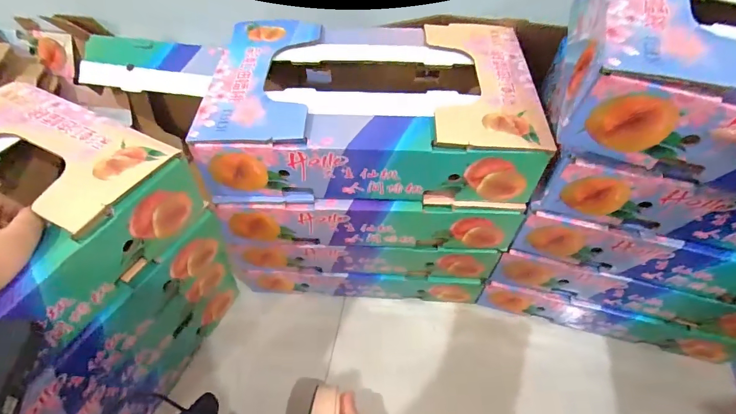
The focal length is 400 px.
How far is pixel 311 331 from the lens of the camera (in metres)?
0.719

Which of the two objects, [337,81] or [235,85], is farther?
[337,81]

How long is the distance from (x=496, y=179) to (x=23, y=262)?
0.465 m

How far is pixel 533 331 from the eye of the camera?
2.255ft

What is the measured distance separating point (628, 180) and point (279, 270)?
495 mm

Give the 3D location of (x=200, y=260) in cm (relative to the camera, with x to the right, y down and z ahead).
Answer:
(-22.0, 7.1, 53.1)

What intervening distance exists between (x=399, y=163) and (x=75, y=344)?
14.66 inches

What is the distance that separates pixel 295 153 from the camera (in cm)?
44.6

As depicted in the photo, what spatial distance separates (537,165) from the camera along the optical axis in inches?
17.60

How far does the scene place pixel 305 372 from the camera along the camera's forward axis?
680 millimetres

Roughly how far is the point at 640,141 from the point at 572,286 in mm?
302

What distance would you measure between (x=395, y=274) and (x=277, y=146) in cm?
30.8

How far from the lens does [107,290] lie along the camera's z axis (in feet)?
1.327

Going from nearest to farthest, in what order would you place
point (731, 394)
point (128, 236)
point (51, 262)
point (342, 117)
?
point (51, 262) < point (128, 236) < point (342, 117) < point (731, 394)

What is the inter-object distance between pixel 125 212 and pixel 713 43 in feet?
1.782

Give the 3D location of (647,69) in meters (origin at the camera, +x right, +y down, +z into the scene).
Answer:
(0.225, -0.111, 0.325)

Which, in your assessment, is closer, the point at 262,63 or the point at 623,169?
the point at 623,169

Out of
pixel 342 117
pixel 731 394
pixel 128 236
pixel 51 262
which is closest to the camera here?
pixel 51 262

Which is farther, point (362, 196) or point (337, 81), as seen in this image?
point (337, 81)

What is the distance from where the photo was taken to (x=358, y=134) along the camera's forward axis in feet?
1.484

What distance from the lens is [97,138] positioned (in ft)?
1.397

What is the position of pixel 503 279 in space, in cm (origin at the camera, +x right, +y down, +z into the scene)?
(21.4, 11.4, 63.7)

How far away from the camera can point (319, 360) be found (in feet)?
2.263
